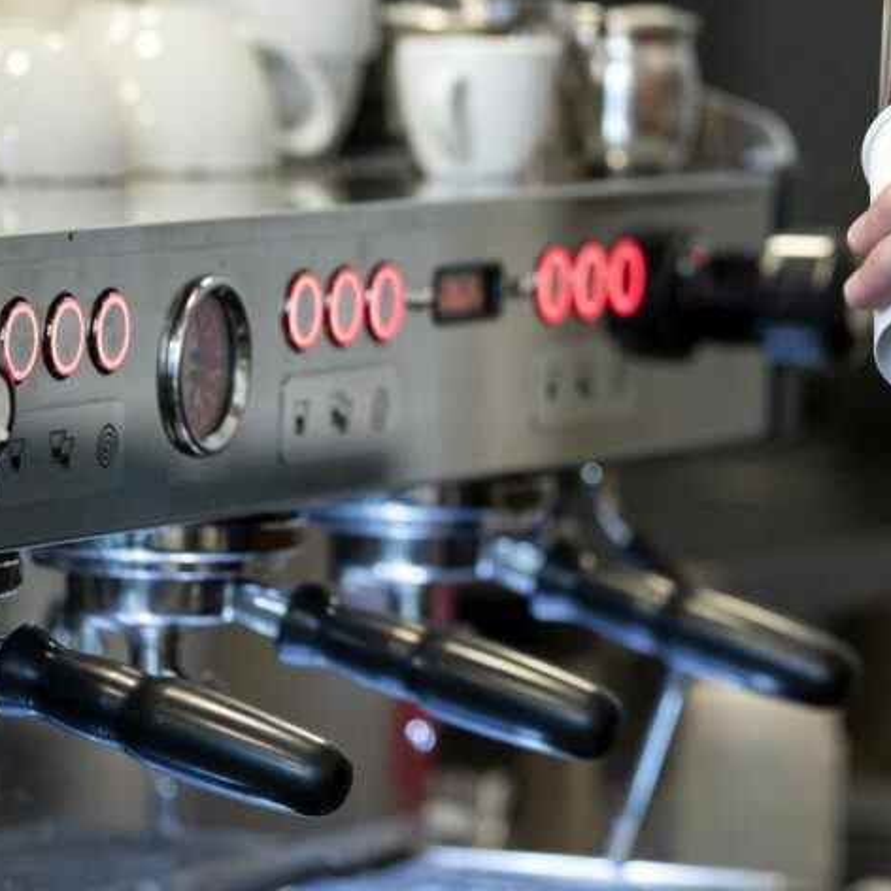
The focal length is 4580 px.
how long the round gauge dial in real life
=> I'd guess 0.06m.
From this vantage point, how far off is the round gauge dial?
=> 1.52m.
